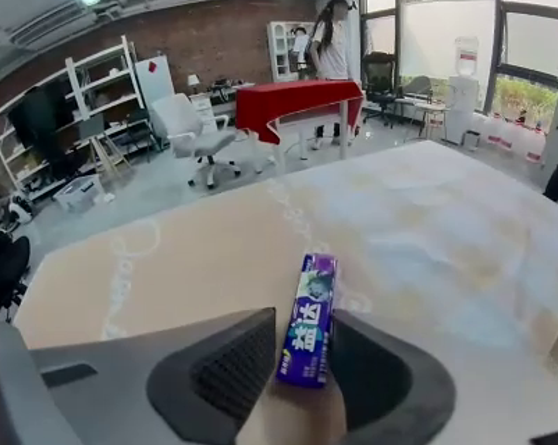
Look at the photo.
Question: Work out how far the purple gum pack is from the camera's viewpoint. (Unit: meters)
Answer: 0.10

